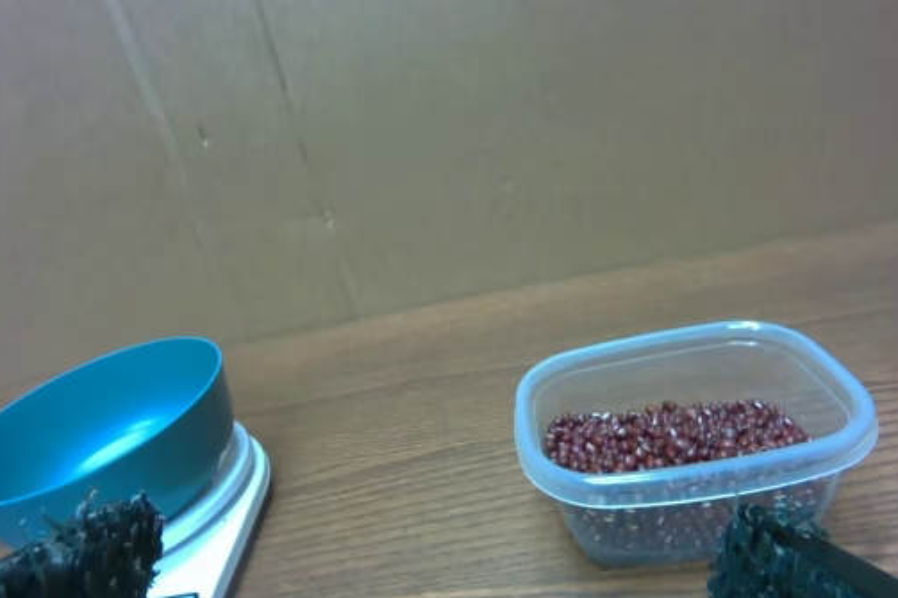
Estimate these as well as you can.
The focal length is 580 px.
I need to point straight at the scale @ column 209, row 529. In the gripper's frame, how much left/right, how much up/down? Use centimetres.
Go 15 cm left and 19 cm down.
